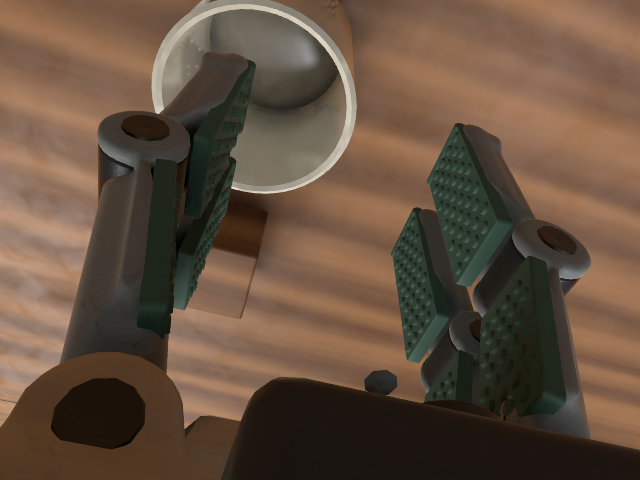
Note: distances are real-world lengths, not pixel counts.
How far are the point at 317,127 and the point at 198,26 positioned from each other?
7.3 cm

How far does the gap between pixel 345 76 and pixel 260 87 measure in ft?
0.330

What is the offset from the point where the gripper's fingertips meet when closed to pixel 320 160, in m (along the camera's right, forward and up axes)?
(-0.003, 0.086, 0.025)

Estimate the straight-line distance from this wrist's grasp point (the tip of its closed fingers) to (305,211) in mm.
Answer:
203

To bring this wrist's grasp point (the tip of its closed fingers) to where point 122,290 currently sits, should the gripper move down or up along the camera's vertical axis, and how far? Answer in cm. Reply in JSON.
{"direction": "down", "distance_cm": 1.8}

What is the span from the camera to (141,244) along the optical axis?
68mm

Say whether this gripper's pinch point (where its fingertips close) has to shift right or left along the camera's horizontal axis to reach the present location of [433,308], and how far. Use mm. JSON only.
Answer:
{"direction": "right", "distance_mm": 26}

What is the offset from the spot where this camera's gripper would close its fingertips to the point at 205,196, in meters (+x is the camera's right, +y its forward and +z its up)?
(-0.027, -0.032, -0.002)

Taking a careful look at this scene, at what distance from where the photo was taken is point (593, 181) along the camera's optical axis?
0.312 m

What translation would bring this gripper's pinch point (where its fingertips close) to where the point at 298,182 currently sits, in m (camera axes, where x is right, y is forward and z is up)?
(-0.013, 0.087, 0.015)

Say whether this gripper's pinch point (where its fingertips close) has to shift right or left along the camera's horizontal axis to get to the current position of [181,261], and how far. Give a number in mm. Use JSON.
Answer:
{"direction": "left", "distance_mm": 35}

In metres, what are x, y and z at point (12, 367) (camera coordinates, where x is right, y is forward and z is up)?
(-0.295, 0.471, -0.122)

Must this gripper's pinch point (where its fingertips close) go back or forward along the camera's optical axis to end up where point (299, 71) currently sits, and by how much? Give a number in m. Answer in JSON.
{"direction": "forward", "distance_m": 0.136}

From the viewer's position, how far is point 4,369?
47.4 centimetres

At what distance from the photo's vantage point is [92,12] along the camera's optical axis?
10.36 inches

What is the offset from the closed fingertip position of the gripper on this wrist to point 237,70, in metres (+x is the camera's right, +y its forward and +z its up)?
(-0.023, -0.016, 0.030)

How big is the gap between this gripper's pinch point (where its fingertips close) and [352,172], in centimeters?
18.5

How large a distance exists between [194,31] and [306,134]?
0.234ft

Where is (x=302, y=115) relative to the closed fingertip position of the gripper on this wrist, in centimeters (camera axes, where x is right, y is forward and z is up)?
(-1.3, 13.9, 5.8)

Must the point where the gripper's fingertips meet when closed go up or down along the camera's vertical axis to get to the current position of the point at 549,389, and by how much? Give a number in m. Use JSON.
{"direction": "down", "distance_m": 0.032}
